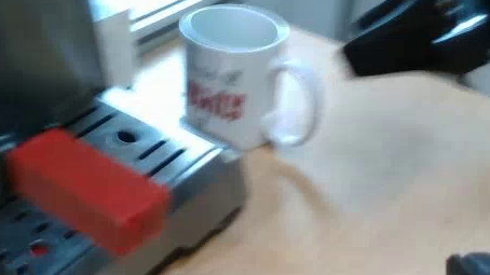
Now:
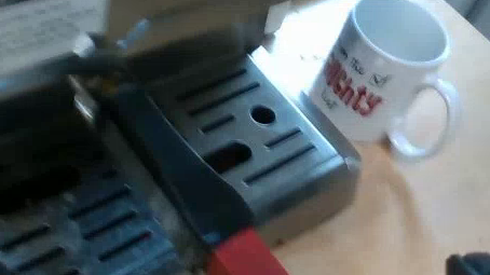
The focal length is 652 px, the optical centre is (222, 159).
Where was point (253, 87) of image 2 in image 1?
[106, 120]
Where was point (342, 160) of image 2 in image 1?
[217, 151]
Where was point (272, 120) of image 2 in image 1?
[135, 139]
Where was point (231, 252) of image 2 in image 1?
[35, 152]
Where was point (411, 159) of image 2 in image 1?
[294, 146]
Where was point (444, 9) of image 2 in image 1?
[288, 30]
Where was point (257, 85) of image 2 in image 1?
[110, 117]
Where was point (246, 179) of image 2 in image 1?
hidden
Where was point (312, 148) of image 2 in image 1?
[183, 152]
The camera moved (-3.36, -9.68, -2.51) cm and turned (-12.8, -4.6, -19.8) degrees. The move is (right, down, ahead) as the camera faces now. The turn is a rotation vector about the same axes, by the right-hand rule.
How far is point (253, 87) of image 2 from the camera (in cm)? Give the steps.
Match in image 1: (106, 120)
Lens distortion: small
Corrected for the turn = (106, 120) rotated by (12.8, 4.6, 19.8) degrees = (201, -57)
Parallax in y = -57 - 87 = -144 px
Pixels from centre = -57 - 159 = -216 px
Depth = (focal length × move down - pixels from centre × move ahead) / parallax = (652 × (-9.68) - (-216) × (-2.51)) / (-144) = (-6311.36 - 542.16) / (-144) = -6853.52 / (-144) = 47.6 cm
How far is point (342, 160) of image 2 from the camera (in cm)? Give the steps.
Match in image 1: (217, 151)
Lens distortion: small
Corrected for the turn = (217, 151) rotated by (12.8, 4.6, 19.8) degrees = (298, 13)
Parallax in y = 13 - 160 = -147 px
Pixels from centre = 13 - 159 = -146 px
Depth = (focal length × move down - pixels from centre × move ahead) / parallax = (652 × (-9.68) - (-146) × (-2.51)) / (-147) = (-6311.36 - 366.46) / (-147) = -6677.82 / (-147) = 45.4 cm
